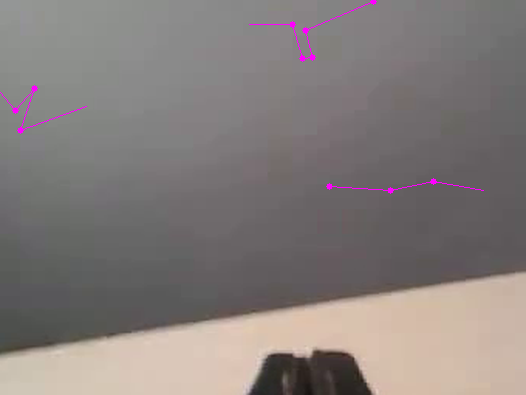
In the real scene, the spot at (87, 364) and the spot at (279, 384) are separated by 72.1 cm, point to point.
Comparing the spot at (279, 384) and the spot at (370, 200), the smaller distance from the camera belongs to the spot at (279, 384).
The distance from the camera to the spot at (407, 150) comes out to 93.1 cm.
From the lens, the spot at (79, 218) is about 105.2 cm away.
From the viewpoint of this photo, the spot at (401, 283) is 101.7 cm away.
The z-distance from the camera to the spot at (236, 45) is 90.8 cm.
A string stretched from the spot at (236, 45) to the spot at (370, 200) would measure 25.7 cm.
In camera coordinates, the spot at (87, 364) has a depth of 78.6 cm.
